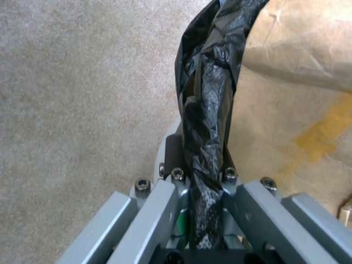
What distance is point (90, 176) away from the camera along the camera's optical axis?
1.015ft

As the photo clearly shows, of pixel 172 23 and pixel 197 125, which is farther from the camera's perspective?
pixel 172 23

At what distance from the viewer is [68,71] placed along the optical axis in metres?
0.322

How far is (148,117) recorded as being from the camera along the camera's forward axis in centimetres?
38.2

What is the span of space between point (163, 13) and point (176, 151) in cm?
41.9

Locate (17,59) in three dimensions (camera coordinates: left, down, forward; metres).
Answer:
(0.256, -0.087, 0.287)

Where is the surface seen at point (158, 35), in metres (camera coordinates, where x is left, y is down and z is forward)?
(0.040, -0.175, 0.437)

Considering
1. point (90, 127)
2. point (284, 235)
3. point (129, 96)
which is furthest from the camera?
point (129, 96)

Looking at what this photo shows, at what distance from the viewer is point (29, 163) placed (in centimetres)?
27.0

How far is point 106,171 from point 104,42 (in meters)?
0.197

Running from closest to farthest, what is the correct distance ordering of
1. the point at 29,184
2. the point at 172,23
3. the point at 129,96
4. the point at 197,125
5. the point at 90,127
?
the point at 197,125
the point at 29,184
the point at 90,127
the point at 129,96
the point at 172,23

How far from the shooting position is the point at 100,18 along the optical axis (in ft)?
1.215

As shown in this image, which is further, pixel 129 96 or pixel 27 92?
pixel 129 96

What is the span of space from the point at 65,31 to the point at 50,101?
10.8 centimetres

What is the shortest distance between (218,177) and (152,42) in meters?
0.383

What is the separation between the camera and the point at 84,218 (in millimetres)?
291

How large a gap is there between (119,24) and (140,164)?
23.5cm

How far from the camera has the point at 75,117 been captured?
1.030 ft

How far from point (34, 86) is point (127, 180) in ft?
0.639

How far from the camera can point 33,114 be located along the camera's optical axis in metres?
0.284

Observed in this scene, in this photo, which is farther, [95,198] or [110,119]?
[110,119]

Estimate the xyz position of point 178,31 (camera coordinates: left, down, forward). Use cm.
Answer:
(-0.8, -19.6, 46.9)

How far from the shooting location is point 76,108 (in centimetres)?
31.7
